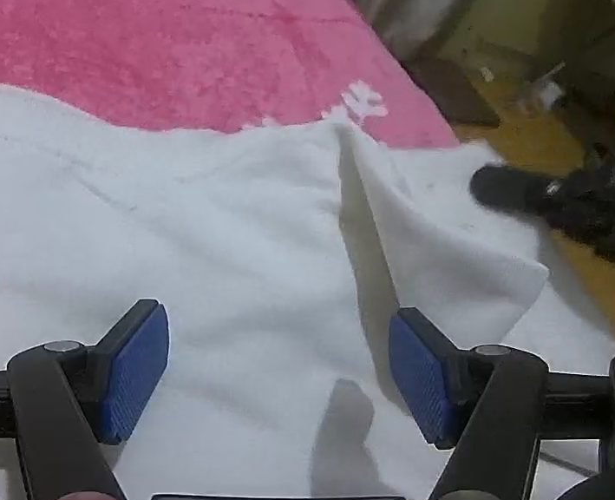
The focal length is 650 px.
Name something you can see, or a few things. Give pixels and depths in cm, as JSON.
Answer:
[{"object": "pink blanket", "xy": [16, 14], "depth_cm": 24.8}]

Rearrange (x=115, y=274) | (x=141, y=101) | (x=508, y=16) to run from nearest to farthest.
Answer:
(x=115, y=274) → (x=141, y=101) → (x=508, y=16)

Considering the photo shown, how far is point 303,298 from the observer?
0.570 ft

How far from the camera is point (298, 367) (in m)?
0.163

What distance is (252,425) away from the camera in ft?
0.490

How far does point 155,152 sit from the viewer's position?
7.23 inches

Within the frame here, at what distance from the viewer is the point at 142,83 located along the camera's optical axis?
258 millimetres

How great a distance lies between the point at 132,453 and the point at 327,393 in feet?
0.170

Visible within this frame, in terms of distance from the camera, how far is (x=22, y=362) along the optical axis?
95 millimetres

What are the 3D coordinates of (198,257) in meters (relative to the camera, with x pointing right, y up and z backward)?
(-0.028, -0.002, -0.168)

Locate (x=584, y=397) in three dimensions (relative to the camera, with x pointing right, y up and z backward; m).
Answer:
(0.043, -0.024, -0.094)

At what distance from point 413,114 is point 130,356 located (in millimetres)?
281

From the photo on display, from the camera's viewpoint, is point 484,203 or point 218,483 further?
point 484,203

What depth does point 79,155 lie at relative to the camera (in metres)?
0.170

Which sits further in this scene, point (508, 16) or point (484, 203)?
point (508, 16)

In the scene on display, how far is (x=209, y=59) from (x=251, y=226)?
14.2 centimetres

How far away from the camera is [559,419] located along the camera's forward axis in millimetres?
96

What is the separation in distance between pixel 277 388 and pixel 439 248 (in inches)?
2.26
